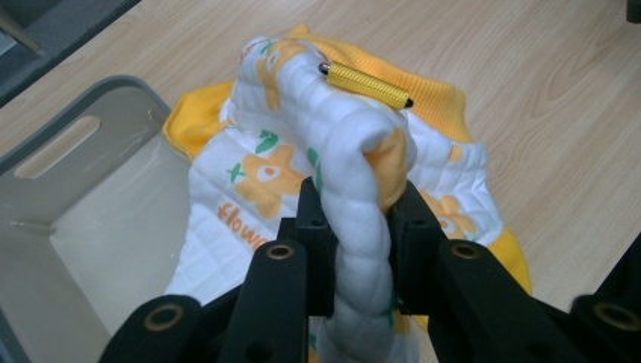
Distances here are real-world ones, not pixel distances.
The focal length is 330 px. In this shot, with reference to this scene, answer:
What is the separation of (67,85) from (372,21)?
0.379 m

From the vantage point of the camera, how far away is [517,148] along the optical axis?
0.325 metres

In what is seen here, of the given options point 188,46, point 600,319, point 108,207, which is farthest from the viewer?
point 188,46

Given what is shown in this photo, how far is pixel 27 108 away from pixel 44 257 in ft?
0.663

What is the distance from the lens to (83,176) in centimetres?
33.3

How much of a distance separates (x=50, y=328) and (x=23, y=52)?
5.092 feet

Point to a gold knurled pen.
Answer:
[363, 83]

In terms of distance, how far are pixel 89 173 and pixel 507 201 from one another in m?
0.417

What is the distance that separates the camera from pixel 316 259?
0.077m

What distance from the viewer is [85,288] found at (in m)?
0.319

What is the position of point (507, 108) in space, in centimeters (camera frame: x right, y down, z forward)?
(19.4, -7.6, 33.9)

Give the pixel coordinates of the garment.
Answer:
[356, 152]

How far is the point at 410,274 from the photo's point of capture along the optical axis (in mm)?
78

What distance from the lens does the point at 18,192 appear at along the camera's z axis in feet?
0.970

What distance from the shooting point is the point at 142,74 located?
39.3 centimetres

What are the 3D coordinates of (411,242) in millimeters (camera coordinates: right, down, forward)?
(21, 14, 76)

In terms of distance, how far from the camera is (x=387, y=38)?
1.234ft

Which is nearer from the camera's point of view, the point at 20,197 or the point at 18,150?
the point at 18,150
